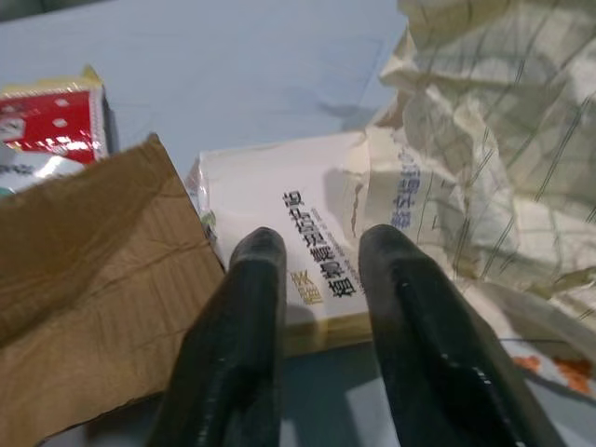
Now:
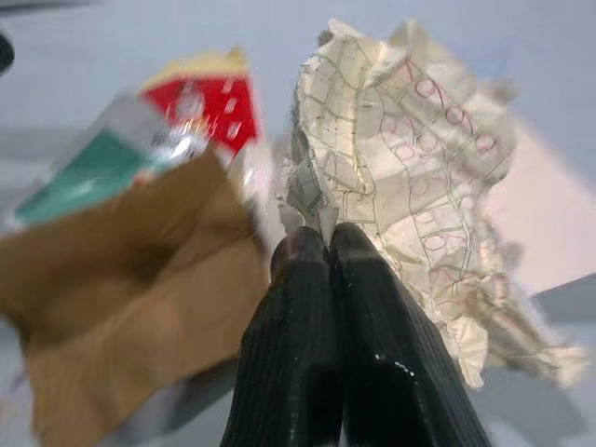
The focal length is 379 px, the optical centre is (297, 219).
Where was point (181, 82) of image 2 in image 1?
[6, 104]
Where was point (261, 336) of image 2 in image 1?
on the gripper
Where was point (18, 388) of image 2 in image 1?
out of view
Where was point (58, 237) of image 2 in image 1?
out of view
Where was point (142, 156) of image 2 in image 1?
out of view
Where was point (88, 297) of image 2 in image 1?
out of view
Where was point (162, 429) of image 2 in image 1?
out of view
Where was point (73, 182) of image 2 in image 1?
out of view
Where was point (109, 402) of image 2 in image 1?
out of view
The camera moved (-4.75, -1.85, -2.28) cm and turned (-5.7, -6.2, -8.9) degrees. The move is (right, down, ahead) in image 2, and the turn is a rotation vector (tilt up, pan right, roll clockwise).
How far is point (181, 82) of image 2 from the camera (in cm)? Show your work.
Match in image 1: (6, 104)
Lens distortion: small
Without the rotation = (6, 104) rotated by (5.7, 6.2, 8.9) degrees = (79, 32)
Shift in x = 79 - 181 = -102 px
Pixels from centre = 79 - 297 = -218 px
Depth = (focal length * move right - pixels from centre * move ahead) / shift = (379 * (-4.75) - (-218) * (-2.28)) / (-102) = (-1800.25 - 497.04) / (-102) = -2297.29 / (-102) = 22.5 cm
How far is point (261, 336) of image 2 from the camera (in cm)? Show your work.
Match in image 1: it moves with the camera, so can't triangulate
Depth ≈ 6.2 cm
